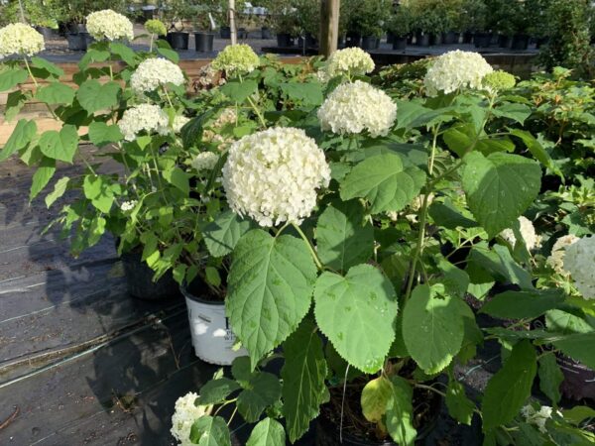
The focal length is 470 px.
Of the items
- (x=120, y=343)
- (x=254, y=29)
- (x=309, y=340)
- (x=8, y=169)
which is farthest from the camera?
(x=254, y=29)

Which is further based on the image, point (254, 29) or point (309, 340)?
point (254, 29)

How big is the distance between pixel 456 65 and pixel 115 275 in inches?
77.7

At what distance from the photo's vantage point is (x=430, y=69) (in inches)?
54.4

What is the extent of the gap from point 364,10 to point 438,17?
2.86 m

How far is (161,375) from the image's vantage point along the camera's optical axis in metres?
2.04

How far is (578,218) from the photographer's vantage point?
2.34 metres

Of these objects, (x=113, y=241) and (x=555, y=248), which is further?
(x=113, y=241)

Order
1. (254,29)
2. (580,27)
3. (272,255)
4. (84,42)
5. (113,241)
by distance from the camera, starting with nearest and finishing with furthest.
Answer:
(272,255), (113,241), (580,27), (84,42), (254,29)

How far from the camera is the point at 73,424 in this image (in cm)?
179

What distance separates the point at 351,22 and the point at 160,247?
806 cm

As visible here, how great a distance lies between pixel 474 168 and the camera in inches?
37.0

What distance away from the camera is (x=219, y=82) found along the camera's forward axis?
171 inches

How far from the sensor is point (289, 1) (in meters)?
10.4

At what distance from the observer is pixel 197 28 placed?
14.0m

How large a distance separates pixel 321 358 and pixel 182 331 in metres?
1.39

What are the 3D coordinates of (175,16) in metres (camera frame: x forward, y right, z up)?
(13.48, -3.54, 5.98)

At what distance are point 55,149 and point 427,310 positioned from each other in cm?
155

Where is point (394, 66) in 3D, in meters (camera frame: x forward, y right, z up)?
(4.66, 0.97, 1.56)

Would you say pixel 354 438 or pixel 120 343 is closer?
pixel 354 438

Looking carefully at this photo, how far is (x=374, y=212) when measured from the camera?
91 cm

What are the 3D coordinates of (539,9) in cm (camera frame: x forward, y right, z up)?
(962, 500, 441)

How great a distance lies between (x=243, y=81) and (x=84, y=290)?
174 cm
